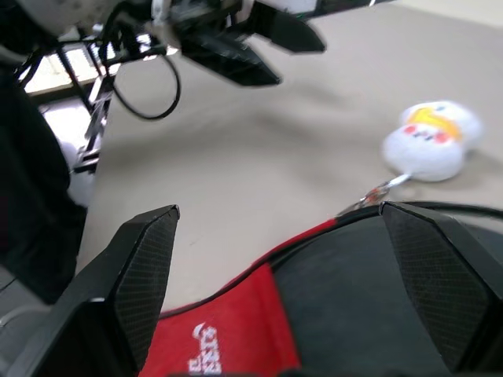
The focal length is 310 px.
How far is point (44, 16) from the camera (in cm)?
24.8
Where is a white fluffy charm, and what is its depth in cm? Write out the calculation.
Position in the image: (427, 149)
Edge pixels: (400, 121), (464, 159)
Apparent size = √((464 − 400)² + (159 − 121)²) = 74 px
Physical size ≈ 5.5 cm
Depth = focal length × physical size ÷ apparent size = 310 × 5.5 ÷ 74 = 23.0 cm
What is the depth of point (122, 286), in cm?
6.2
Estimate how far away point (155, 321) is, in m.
0.078
